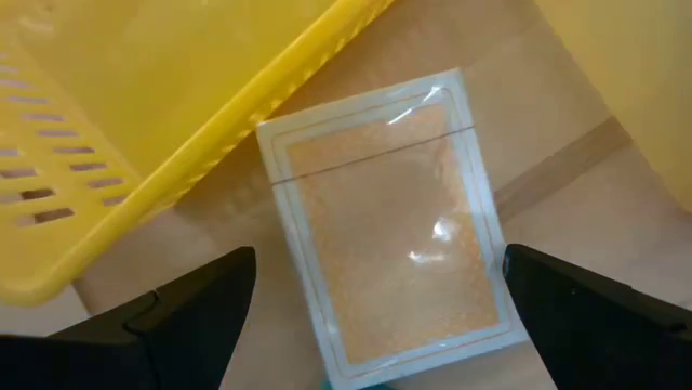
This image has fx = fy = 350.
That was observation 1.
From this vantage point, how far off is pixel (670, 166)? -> 126 millimetres
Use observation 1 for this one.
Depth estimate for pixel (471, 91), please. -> 126 millimetres
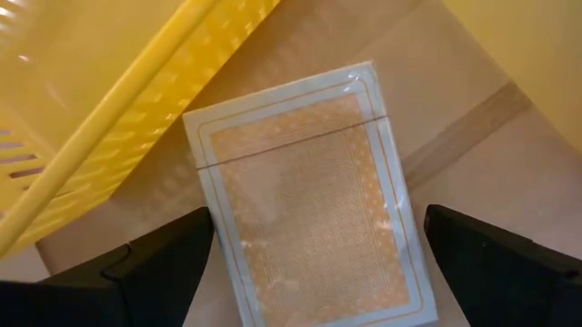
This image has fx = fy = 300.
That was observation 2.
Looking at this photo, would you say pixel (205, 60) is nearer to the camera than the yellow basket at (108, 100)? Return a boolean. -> False
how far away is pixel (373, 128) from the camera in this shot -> 96 millimetres
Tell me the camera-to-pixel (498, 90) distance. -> 112 millimetres
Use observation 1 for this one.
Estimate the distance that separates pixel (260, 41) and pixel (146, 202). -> 74 millimetres
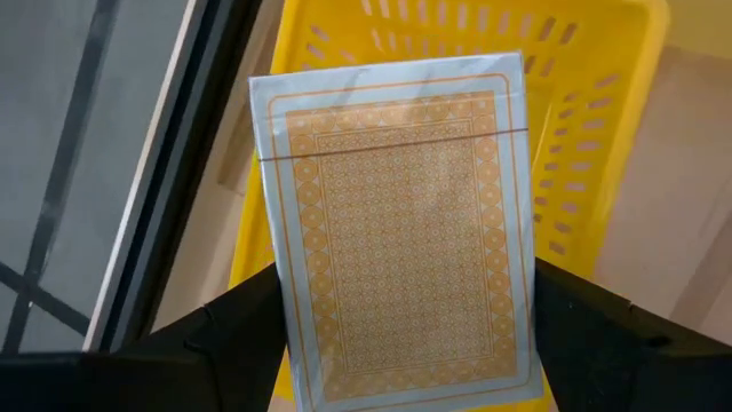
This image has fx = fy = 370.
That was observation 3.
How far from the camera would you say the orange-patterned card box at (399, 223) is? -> 87 millimetres
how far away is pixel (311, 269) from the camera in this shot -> 88 millimetres
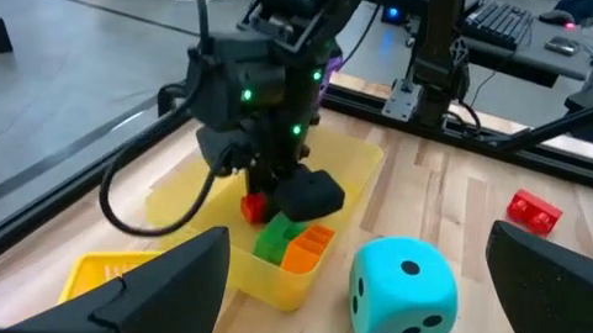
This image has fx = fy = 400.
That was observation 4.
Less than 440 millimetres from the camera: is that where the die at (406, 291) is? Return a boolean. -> True
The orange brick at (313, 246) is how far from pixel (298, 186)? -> 59 millimetres
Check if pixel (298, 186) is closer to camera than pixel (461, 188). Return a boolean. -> True
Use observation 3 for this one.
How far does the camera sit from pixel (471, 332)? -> 90 millimetres
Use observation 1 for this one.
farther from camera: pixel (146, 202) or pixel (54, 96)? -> Pixel (54, 96)
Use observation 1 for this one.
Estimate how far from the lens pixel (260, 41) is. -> 121 millimetres
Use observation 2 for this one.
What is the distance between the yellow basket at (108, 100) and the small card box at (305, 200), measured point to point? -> 62 millimetres
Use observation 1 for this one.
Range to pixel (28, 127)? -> 104 millimetres
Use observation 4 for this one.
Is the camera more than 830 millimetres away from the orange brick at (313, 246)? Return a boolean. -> False
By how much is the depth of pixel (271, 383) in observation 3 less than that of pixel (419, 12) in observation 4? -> 980 millimetres
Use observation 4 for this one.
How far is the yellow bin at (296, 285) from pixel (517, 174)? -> 475 millimetres
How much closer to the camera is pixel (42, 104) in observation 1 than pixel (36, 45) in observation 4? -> 2908 millimetres
